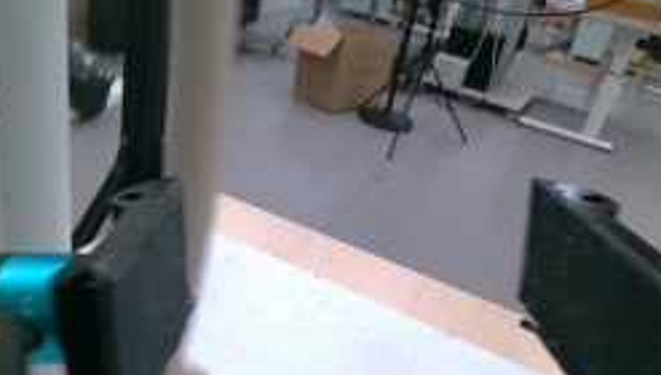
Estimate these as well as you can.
Query: At what distance from the camera does the surface at [314, 328] appear (cm)? Round it. Spell it out.
Result: forty-seven centimetres
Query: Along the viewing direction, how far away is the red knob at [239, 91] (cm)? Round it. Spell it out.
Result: red knob not visible
Query: Tell me how far into the scene the surface at [424, 105] sits, measured from the camera. Answer in cm. Round it. Spell it out.
Result: three hundred twenty-four centimetres
Query: Locate any pole with one point.
Result: [25, 60]
